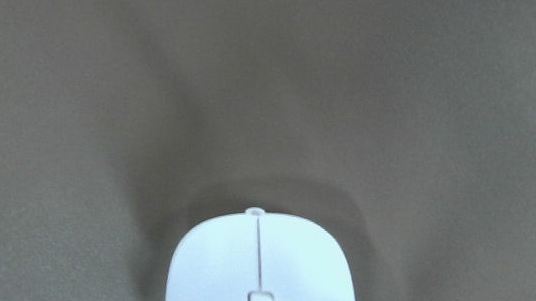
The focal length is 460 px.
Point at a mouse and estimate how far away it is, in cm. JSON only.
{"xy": [259, 280], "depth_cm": 13.6}
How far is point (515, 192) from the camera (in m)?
0.152
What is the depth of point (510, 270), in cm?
15.6
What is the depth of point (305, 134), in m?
0.151
